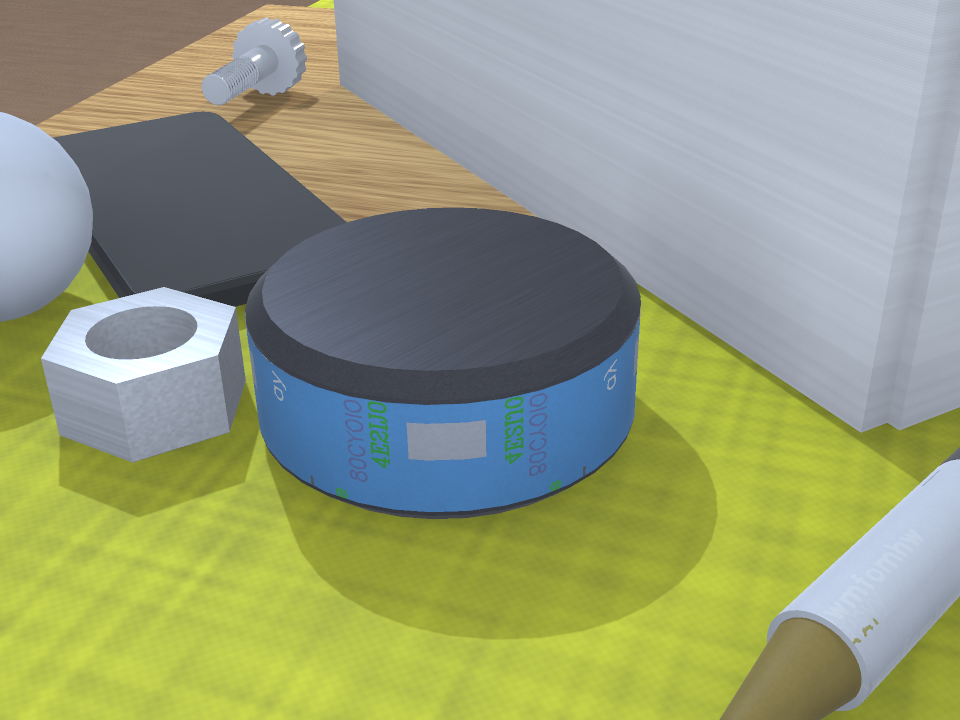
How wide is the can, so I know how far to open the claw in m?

0.079

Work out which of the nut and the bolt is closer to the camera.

nut

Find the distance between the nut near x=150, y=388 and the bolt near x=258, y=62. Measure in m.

0.232

